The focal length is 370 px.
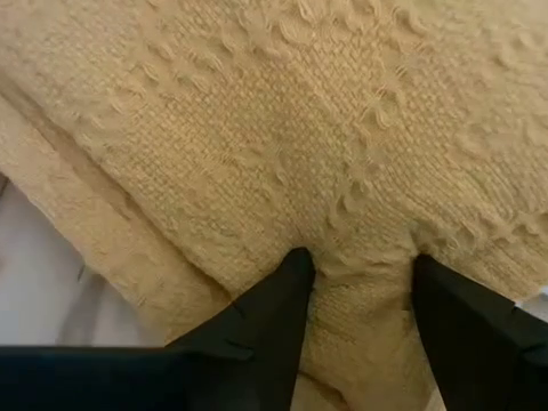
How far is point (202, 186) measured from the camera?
0.11 metres

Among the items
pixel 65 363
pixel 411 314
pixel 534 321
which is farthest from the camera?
pixel 411 314

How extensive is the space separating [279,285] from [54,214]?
0.227 feet

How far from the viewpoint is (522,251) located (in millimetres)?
94

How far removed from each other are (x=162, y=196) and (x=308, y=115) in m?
0.05

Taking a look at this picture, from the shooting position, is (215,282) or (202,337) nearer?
(202,337)

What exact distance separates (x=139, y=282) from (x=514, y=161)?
0.358 feet

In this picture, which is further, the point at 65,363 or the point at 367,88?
the point at 367,88

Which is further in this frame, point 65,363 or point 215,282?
point 215,282

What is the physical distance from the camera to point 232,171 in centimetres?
10.8

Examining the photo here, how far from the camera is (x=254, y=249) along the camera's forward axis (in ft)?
0.35

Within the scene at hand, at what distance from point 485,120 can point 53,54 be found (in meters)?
0.12

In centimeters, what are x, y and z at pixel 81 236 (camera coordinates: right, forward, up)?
(-5.3, 10.9, -0.9)

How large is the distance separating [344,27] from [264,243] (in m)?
0.06

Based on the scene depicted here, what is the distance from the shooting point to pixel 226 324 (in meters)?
0.07

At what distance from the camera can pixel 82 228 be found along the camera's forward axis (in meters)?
0.11

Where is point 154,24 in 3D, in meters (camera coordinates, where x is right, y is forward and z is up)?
(-0.034, 0.109, 0.052)

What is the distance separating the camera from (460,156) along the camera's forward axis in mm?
95

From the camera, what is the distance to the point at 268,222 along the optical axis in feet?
0.35

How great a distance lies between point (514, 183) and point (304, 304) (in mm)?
65

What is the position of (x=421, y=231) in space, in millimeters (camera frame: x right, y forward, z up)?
(40, 97, -7)

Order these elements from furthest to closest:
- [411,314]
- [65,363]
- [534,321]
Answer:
[411,314] → [534,321] → [65,363]

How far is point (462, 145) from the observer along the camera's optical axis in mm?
95
